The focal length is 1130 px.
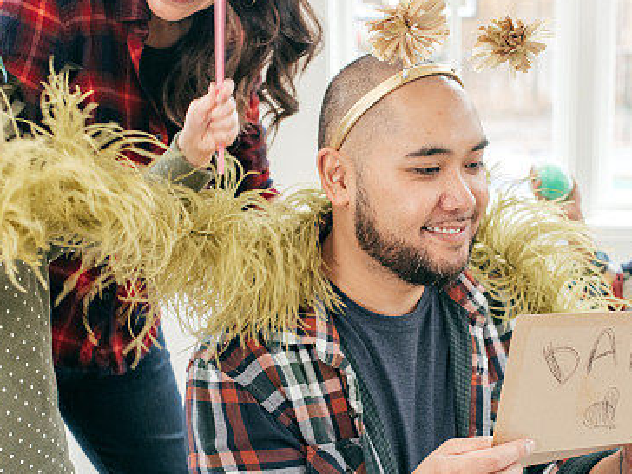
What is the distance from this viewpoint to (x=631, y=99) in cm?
352

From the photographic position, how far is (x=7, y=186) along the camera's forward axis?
1236mm

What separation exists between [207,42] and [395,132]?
17.2 inches

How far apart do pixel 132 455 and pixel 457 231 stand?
0.71m

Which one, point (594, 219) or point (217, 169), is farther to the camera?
point (594, 219)

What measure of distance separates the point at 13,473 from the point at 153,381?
413 mm

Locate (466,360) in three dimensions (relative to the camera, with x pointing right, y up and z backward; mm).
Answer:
(220, -181, -1650)

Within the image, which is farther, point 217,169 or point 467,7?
point 467,7

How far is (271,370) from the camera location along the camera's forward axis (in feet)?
4.98

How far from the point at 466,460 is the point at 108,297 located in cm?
76

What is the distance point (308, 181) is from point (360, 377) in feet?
5.57

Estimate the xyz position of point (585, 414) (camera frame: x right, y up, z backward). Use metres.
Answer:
(0.31, -0.21, -1.30)

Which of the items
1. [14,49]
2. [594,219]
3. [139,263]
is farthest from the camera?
[594,219]

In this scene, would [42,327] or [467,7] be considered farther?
[467,7]

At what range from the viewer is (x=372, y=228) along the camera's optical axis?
1.56 m

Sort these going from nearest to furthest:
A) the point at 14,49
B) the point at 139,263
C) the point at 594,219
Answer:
the point at 139,263, the point at 14,49, the point at 594,219

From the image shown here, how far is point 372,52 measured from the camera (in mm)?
1572

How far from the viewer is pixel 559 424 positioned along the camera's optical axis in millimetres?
1291

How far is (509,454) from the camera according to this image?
1261 millimetres

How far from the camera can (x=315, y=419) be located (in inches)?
59.3

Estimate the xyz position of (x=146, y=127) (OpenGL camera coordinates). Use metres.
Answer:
(-0.27, 0.18, -1.85)

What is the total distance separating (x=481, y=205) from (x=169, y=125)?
566 millimetres

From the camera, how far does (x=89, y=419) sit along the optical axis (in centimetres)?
188
